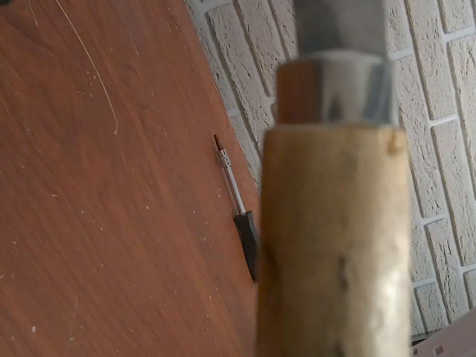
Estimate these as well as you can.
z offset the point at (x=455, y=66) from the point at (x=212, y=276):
0.094 m
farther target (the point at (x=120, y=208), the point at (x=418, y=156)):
the point at (x=418, y=156)
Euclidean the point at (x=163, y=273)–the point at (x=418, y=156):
0.416 m
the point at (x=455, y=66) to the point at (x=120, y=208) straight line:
0.462 m
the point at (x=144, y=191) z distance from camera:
0.313 m
